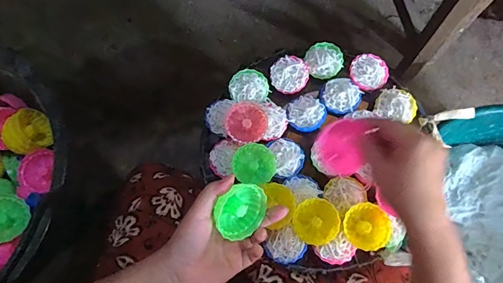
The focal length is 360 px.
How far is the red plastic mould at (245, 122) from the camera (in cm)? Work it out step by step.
Edge pixels: (223, 124), (268, 124)
Physical span ≈ 6.6 cm
Apparent span = 268 − 223 = 45 px
Distance = focal length × physical span ÷ apparent span = 360 × 6.6 ÷ 45 = 52.8 cm
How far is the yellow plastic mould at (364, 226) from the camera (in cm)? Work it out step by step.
Edge pixels: (367, 201), (367, 251)
Physical span ≈ 6.8 cm
Apparent span = 251 − 201 = 50 px
Distance = focal length × physical span ÷ apparent span = 360 × 6.8 ÷ 50 = 49.0 cm
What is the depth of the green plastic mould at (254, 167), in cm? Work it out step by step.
Edge pixels: (231, 164), (276, 164)
Physical span ≈ 6.6 cm
Apparent span = 276 − 231 = 45 px
Distance = focal length × physical span ÷ apparent span = 360 × 6.6 ÷ 45 = 52.8 cm
